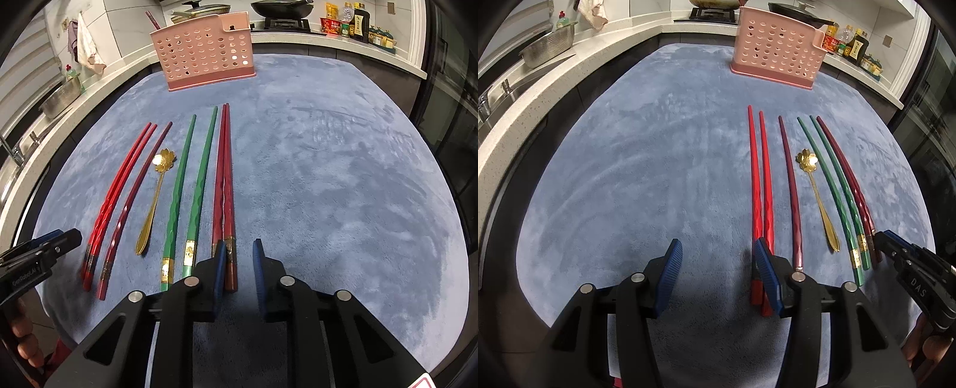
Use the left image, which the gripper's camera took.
Question: Say which is nearer to the lens: point column 156, row 140 or point column 356, row 174.
Answer: Point column 356, row 174.

Question: Give me the depth of point column 191, row 140.
Answer: 21.0cm.

Question: Find the real distance, not the image one, between the pink holder near column 206, row 50 and point column 182, row 233.
Answer: 32.1cm.

Question: how about the pink holder near column 206, row 50, is it farther than 20cm from the camera
Answer: Yes.

Question: From where this photo was taken, how far away is the gold spoon near column 146, row 230?
Answer: 14.8cm.

Question: Estimate the distance between the camera and the blue mat near column 328, row 178.
Answer: 15.4cm.

Question: Give me the range from the camera to point column 188, row 340.
Answer: 4.7cm.

